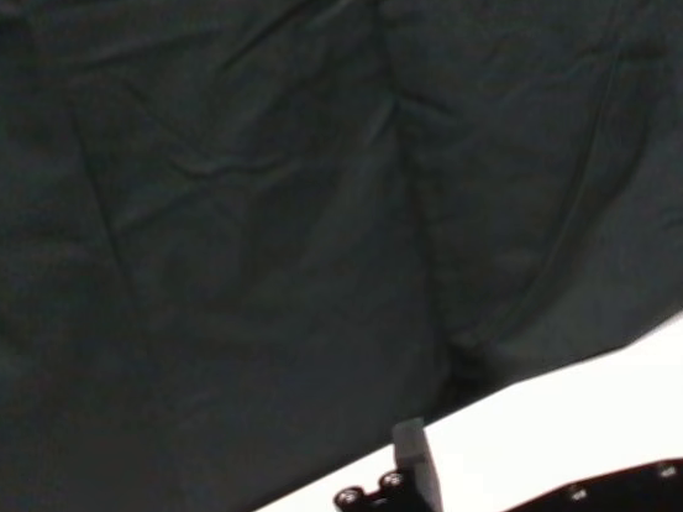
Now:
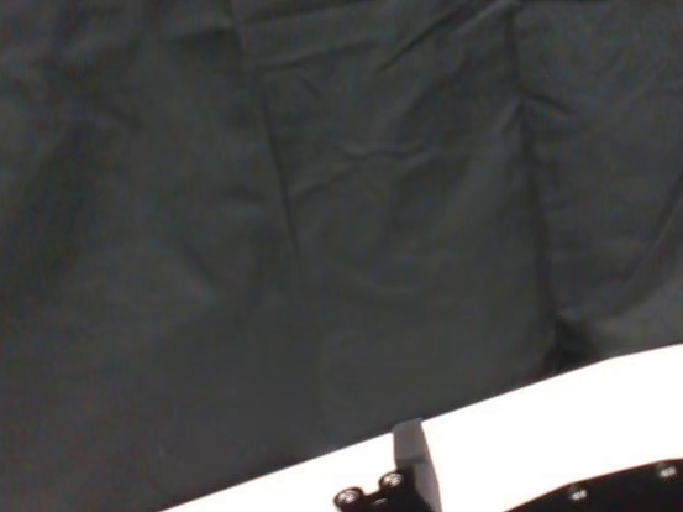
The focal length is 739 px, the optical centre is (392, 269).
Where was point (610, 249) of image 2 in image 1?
[504, 263]
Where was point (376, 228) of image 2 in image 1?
[234, 260]
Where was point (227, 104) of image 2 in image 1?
[21, 116]
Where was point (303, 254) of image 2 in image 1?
[141, 300]
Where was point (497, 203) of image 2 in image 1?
[376, 220]
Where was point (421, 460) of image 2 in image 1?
on the gripper
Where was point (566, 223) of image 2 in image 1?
[454, 237]
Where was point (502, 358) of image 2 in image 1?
[394, 396]
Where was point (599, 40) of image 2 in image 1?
[477, 30]
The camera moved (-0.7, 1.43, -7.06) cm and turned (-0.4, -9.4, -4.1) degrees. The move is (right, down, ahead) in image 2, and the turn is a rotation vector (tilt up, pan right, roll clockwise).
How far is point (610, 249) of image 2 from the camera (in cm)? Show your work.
Match in image 1: (504, 263)
Lens distortion: small
Corrected for the turn = (504, 263) rotated by (0.4, 9.4, 4.1) degrees = (633, 270)
Shift in x = 633 − 610 = 23 px
Pixels from centre = 633 − 392 = 241 px
Depth = (focal length × move right − pixels from centre × move ahead) / shift = (739 × (-0.7) − 241 × (-7.06)) / 23 = (-517.3 − (-1701.46)) / 23 = 1184.16 / 23 = 51.5 cm
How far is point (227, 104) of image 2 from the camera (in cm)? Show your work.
Match in image 1: (21, 116)
Lens distortion: small
Corrected for the turn = (21, 116) rotated by (0.4, 9.4, 4.1) degrees = (173, 100)
Shift in x = 173 − 227 = -54 px
Pixels from centre = 173 − 392 = -219 px
Depth = (focal length × move right − pixels from centre × move ahead) / shift = (739 × (-0.7) − (-219) × (-7.06)) / (-54) = (-517.3 − 1546.14) / (-54) = -2063.44 / (-54) = 38.2 cm
